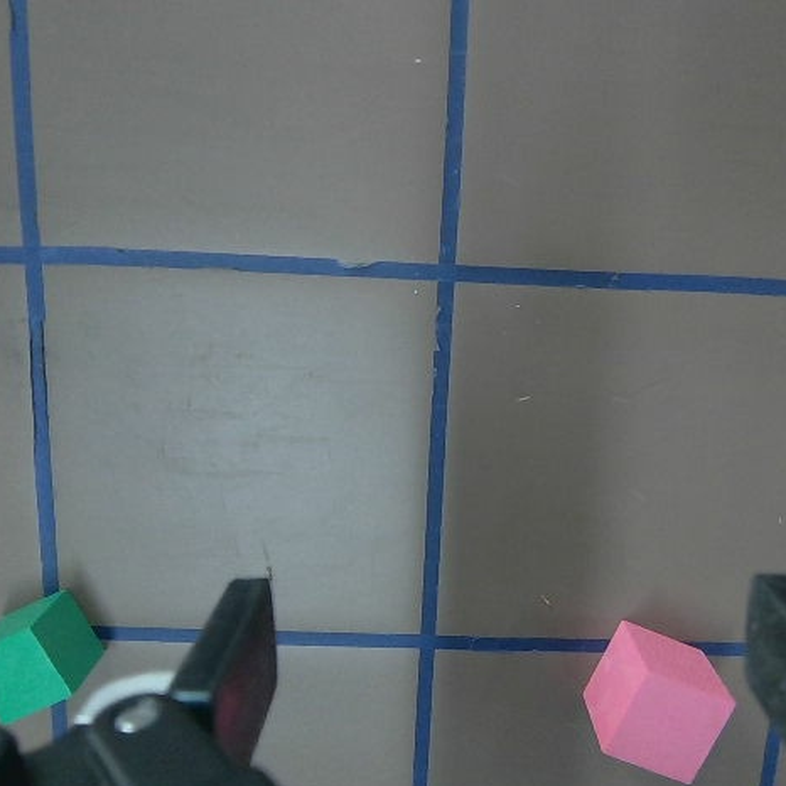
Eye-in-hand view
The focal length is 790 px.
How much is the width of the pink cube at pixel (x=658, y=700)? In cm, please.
8.3 cm.

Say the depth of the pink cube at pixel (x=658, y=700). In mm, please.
453 mm.

